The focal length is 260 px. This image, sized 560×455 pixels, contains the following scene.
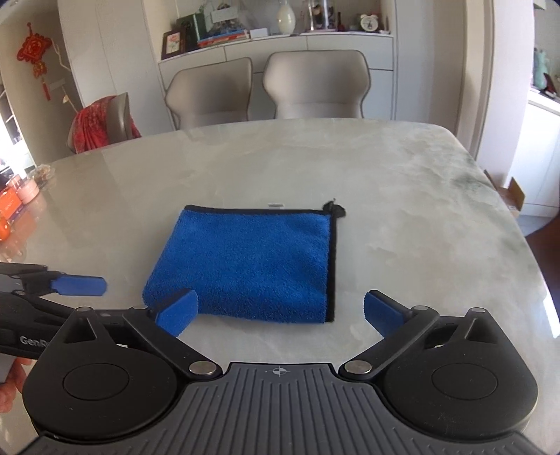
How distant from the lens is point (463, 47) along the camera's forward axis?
2.662 feet

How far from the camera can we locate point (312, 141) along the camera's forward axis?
1.619 ft

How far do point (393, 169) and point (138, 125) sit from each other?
1615 millimetres

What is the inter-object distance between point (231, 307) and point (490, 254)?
308 millimetres

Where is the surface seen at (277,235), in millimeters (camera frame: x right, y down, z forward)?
(-5, 5, 286)

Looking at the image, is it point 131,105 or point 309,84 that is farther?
point 131,105

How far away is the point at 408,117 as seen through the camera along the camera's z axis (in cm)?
117.3

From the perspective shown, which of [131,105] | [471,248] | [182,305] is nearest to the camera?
[182,305]

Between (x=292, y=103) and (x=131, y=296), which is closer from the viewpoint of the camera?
(x=131, y=296)

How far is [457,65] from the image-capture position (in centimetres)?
89.0

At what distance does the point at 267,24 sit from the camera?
118.9cm

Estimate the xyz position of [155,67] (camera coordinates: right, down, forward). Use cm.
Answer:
(-71.5, -92.2, 115.0)

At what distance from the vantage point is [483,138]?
35.68 inches

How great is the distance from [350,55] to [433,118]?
0.583 metres

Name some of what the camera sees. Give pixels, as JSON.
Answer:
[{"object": "red charm", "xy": [35, 56]}]

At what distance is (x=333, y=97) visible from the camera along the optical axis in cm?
101.1

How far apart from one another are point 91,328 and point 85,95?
2026 millimetres

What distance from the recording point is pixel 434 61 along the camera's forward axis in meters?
0.919
